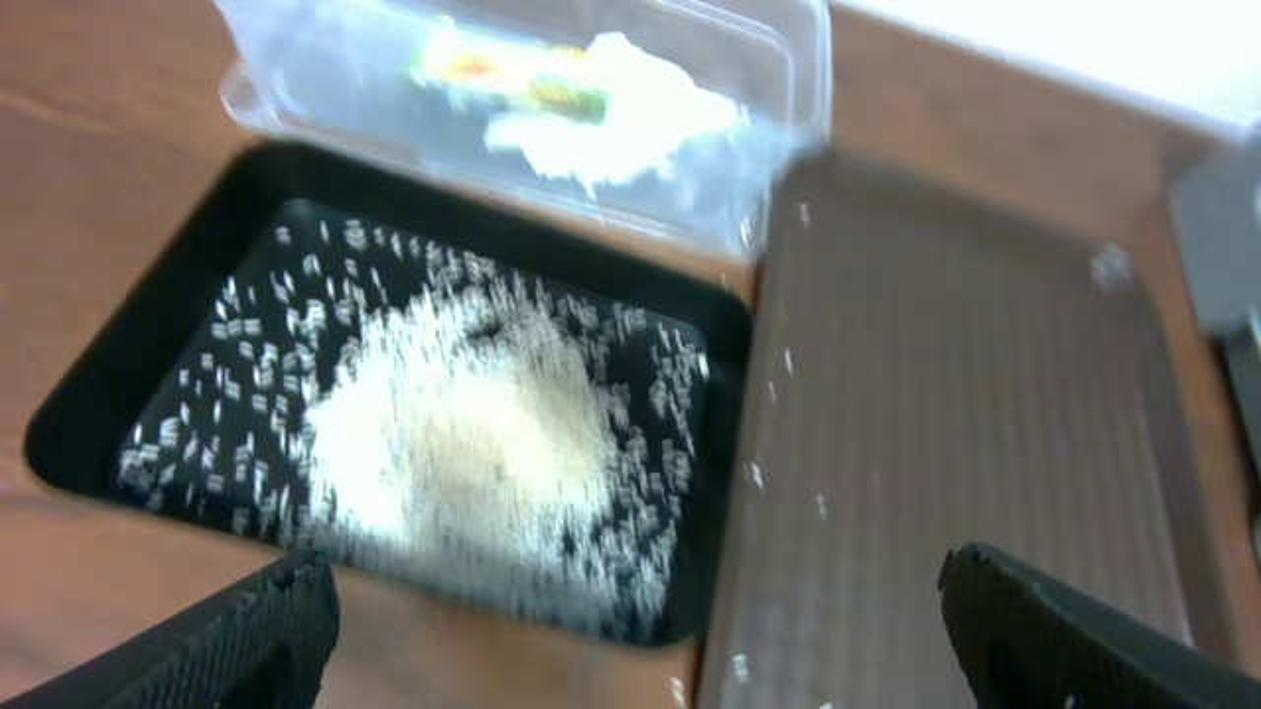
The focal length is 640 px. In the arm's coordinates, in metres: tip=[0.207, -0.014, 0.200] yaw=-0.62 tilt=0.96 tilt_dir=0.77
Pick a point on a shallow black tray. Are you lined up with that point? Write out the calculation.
Shallow black tray: at (286, 174)
Spot straight below the gripper: (504, 651)
Gap right in the image ≈ -0.136 m
Gap up in the image ≈ 0.220 m
Image right, in the arm's axes = (cos(yaw), sin(yaw)) = (cos(-0.62), sin(-0.62)) = (0.814, -0.581)
Image up, in the arm's axes = (-sin(yaw), cos(yaw)) = (0.581, 0.814)
Move = gap right * image right + gap up * image up = -0.136 * (0.814, -0.581) + 0.220 * (0.581, 0.814) = (0.017, 0.258) m
Target = tip + move = (0.207, -0.014) + (0.017, 0.258) = (0.224, 0.244) m
Length of the move = sqrt(0.017^2 + 0.258^2) = 0.259 m
Lined up (within 0.02 m)? 0.259 >= 0.02, so no
